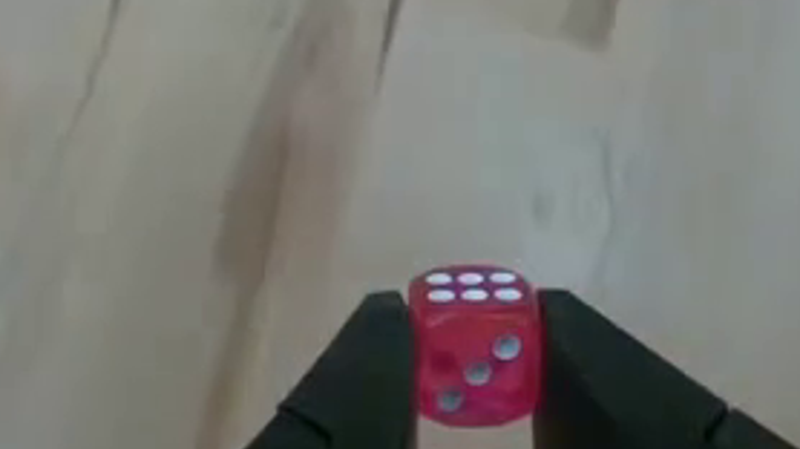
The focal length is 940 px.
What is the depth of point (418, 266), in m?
0.186
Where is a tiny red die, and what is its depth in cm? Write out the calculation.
Pixel: (476, 346)
Edge pixels: (476, 266), (476, 427)
Size in the image = 427 − 266 = 161 px
Actual size ≈ 1.7 cm
Depth = focal length × actual size / size in the image = 940 × 1.7 / 161 = 9.9 cm
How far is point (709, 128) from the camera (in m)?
0.190
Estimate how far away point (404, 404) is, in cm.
7.6
